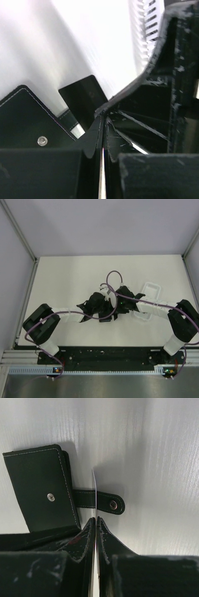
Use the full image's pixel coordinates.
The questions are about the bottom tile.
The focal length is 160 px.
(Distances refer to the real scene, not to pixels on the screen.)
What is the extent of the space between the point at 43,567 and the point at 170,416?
5.16 inches

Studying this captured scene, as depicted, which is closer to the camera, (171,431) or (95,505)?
(171,431)

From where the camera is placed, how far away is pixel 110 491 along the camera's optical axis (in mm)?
163

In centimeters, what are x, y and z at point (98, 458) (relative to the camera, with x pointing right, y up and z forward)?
(-0.1, 3.6, 15.3)

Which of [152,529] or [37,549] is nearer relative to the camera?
[37,549]

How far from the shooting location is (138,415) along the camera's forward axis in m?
0.126

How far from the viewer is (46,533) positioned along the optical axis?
11.6 cm

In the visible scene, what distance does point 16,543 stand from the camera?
102mm

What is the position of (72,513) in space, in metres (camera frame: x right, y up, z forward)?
(-0.029, -0.018, 0.179)

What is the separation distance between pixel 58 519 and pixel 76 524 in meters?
0.023

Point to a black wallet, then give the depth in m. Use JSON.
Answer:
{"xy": [38, 493], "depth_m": 0.182}

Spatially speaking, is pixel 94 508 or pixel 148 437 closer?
pixel 148 437

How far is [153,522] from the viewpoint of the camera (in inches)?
6.35

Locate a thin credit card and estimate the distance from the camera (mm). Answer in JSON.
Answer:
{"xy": [96, 501], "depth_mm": 172}

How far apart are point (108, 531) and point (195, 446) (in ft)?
0.301

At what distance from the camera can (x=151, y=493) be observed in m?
0.149

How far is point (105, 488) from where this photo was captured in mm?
164

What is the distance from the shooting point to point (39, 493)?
0.181m

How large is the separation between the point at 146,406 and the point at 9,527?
9.57 inches
